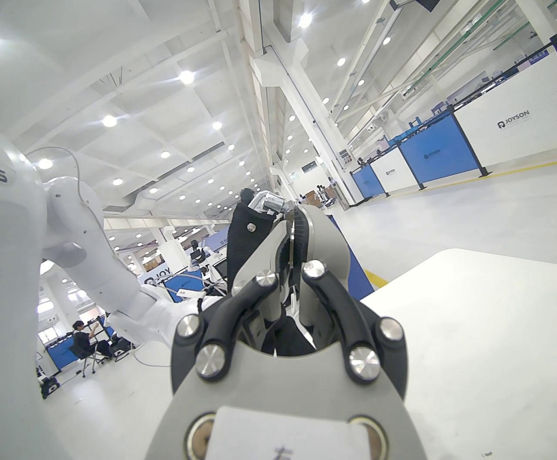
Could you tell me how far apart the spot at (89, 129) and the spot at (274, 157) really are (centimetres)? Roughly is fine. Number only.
416
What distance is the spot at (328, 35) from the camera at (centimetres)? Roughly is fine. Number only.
389
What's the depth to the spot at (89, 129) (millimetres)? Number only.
3225
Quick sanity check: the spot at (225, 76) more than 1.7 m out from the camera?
yes
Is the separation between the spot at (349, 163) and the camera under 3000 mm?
no
